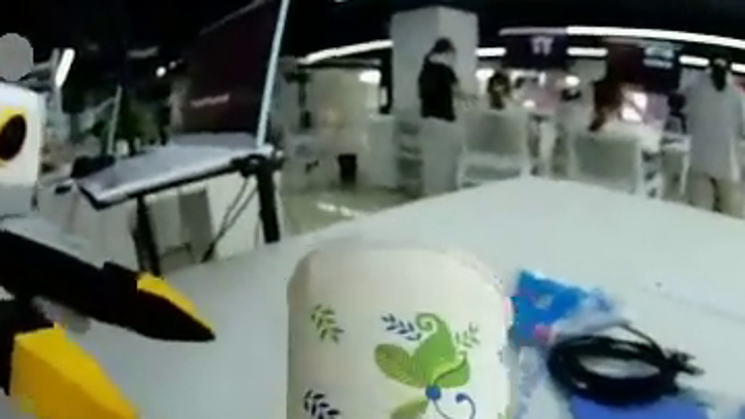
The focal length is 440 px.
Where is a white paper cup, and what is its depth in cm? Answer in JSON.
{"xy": [399, 393], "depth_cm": 8.8}
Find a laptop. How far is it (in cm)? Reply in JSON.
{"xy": [225, 102], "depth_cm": 65.2}
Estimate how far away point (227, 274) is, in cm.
55.6
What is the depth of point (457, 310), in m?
0.10
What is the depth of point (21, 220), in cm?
16.6
